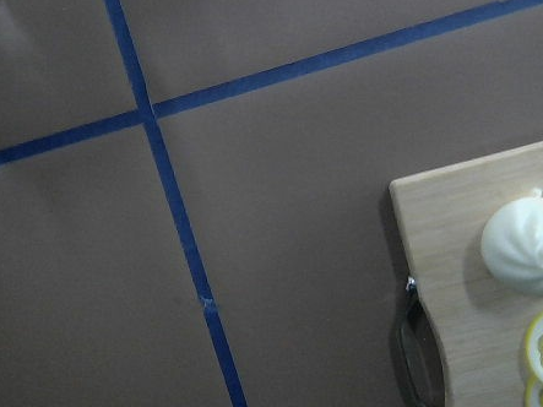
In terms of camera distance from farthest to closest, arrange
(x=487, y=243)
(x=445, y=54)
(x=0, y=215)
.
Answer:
1. (x=0, y=215)
2. (x=445, y=54)
3. (x=487, y=243)

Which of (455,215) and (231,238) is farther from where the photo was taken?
(231,238)

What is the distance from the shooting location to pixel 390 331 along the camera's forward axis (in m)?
0.381

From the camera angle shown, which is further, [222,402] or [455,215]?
[222,402]

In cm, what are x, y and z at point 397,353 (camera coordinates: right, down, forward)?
(8.5, 10.1, 38.2)

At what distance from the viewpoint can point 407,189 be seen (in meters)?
0.356

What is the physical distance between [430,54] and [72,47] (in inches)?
9.02

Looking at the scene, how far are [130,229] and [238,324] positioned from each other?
3.80 inches

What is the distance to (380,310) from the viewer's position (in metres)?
0.380

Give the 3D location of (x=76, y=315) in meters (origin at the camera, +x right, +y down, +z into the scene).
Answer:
(-0.134, 0.077, 0.389)

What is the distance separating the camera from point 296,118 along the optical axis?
369mm

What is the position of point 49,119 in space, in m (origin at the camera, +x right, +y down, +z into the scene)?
(-0.146, -0.055, 0.376)

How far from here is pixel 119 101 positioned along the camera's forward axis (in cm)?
37.3

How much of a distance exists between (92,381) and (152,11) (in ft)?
0.829

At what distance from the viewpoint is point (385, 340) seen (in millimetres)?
382

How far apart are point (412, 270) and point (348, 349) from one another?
0.232 ft

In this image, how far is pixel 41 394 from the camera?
396 mm

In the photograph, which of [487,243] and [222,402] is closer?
[487,243]

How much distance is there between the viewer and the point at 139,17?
0.367 metres

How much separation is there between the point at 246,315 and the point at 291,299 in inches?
1.26

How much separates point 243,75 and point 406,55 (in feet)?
0.341

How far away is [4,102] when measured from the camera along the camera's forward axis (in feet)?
1.234

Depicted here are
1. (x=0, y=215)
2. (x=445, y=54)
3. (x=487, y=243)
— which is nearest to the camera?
(x=487, y=243)
